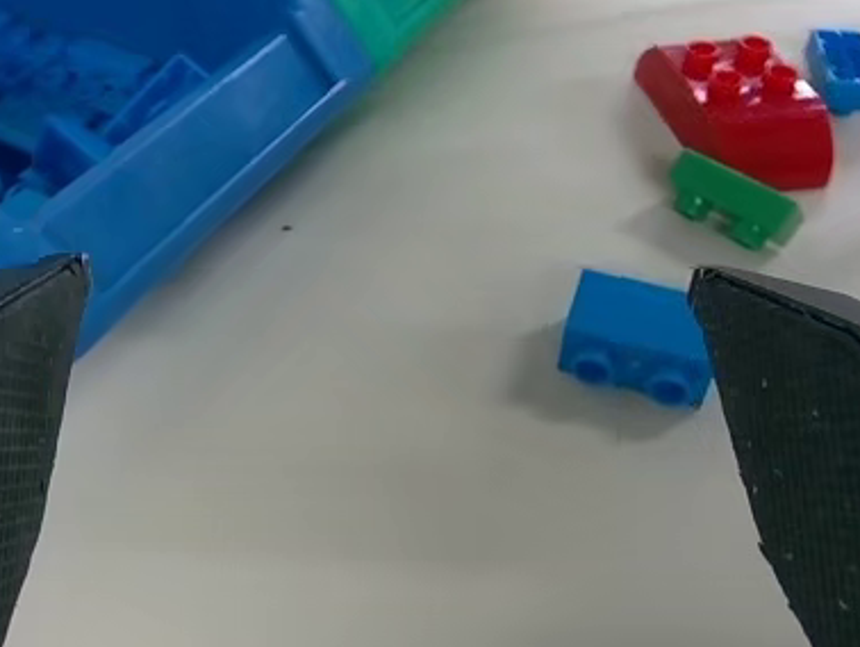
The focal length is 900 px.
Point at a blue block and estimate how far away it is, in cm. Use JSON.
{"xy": [631, 333], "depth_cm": 19.4}
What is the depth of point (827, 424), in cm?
7.7
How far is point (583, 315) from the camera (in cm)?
19.8
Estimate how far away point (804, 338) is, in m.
0.081
